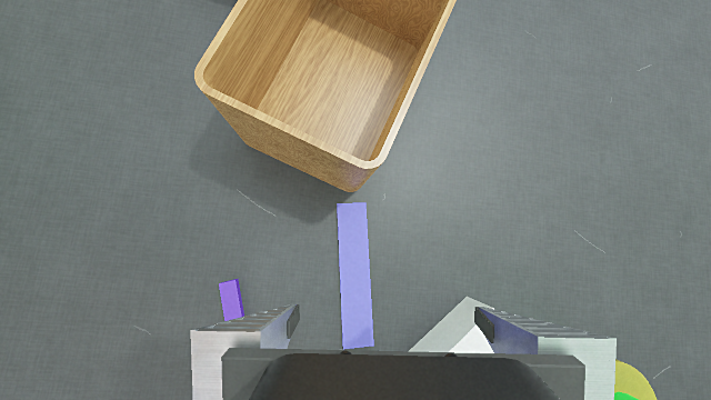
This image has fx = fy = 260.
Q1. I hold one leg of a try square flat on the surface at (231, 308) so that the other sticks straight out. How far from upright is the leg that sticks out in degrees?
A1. around 0 deg

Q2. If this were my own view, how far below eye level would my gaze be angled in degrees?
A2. around 79 deg

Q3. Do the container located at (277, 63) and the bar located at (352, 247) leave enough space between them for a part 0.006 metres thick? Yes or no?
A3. yes

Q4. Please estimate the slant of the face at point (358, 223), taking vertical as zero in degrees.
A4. around 90 deg

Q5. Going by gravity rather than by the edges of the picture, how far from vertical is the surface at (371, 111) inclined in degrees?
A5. around 90 deg

